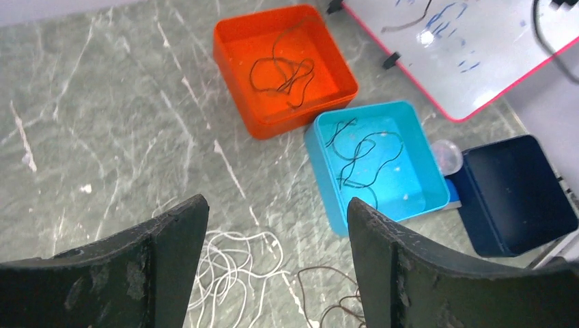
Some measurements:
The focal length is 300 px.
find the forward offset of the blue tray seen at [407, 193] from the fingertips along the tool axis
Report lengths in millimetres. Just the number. 202
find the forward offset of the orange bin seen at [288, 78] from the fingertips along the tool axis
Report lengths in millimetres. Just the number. 357
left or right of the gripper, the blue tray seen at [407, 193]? right
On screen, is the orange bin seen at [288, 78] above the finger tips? yes
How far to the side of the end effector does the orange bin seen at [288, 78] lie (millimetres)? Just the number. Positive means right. 2
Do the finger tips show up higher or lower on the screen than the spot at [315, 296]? higher
